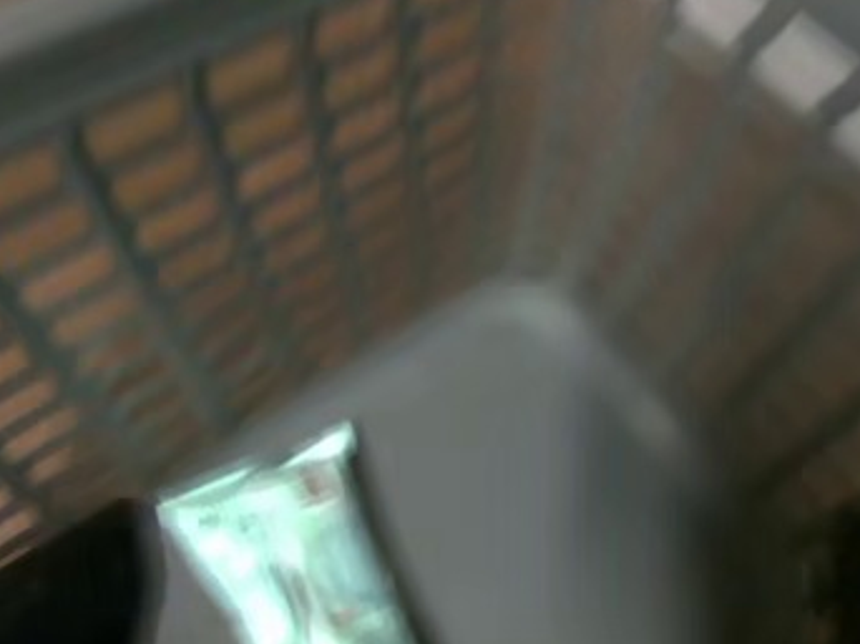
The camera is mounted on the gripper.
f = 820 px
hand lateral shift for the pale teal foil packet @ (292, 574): 3.3 inches to the left
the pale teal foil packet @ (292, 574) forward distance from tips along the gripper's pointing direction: 7.3 inches
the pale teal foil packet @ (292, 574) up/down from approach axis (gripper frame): 8.2 inches down
